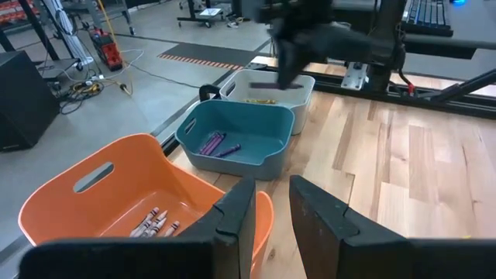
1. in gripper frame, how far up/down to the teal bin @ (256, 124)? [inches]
down 3.6 in
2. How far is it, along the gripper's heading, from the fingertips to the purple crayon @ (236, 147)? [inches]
roughly 15.2 in
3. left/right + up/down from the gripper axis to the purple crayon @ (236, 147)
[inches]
left 1.5 in / down 5.2 in
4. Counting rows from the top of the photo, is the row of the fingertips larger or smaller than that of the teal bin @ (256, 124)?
larger
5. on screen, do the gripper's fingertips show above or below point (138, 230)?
above
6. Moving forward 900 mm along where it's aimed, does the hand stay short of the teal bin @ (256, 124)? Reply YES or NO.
NO
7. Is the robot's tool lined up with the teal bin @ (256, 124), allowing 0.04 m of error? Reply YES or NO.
NO
